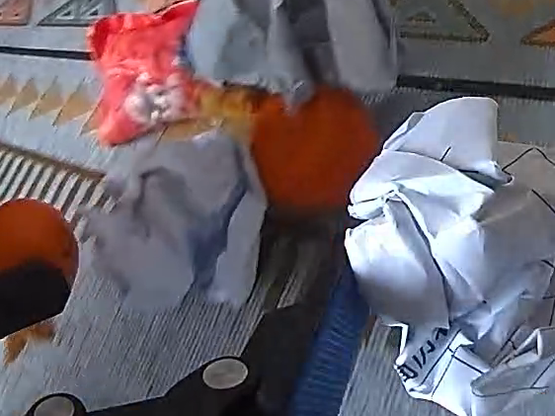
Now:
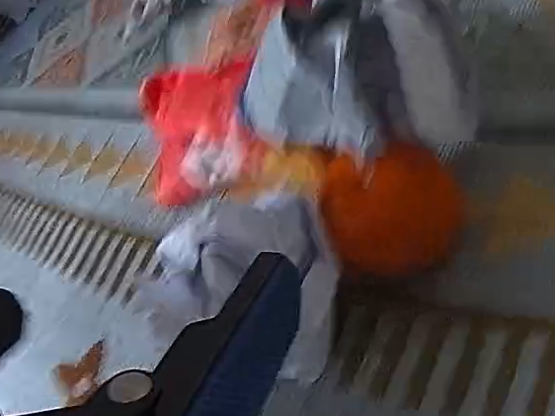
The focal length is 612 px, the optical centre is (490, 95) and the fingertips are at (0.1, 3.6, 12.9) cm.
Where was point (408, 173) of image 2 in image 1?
[332, 117]
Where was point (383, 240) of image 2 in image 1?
[307, 178]
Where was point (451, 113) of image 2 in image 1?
[375, 63]
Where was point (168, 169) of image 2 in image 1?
[112, 106]
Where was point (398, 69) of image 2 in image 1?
[329, 21]
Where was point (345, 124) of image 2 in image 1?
[277, 71]
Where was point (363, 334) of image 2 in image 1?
[286, 264]
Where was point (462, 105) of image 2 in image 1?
[385, 56]
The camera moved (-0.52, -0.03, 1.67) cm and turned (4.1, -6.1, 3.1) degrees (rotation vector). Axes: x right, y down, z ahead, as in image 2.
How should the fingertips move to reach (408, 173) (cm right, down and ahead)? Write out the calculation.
Same point in image 1: (332, 117)
Lens distortion: small
Without the rotation = (332, 117) rotated by (-4.1, 6.1, -3.1) degrees = (402, 167)
Shift in x = 402 - 408 = -6 px, too small to triangulate
Depth by eye ~ 15.5 cm
Right of the camera = (x - centre x) * depth / focal length = (408 - 490) * 15.5 / 612 = -2.1 cm
Down from the camera = (y - centre y) * depth / focal length = (173 - 95) * 15.5 / 612 = 2.0 cm
From the fingertips = (right, down, depth) - fingertips = (-2.1, 2.0, 15.5) - (0.1, 3.6, 12.9) = (-2.2, -1.6, 2.6) cm
Would closing now pinch that exact spot? no
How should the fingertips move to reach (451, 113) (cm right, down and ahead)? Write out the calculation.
Same point in image 1: (375, 63)
Lens distortion: too large to triangulate
Depth by eye ~ 15.9 cm
Right of the camera = (x - centre x) * depth / focal length = (451 - 490) * 15.9 / 612 = -1.0 cm
Down from the camera = (y - centre y) * depth / focal length = (113 - 95) * 15.9 / 612 = 0.5 cm
From the fingertips = (right, down, depth) - fingertips = (-1.0, 0.5, 15.9) - (0.1, 3.6, 12.9) = (-1.1, -3.1, 3.0) cm
Would closing now pinch that exact spot? no
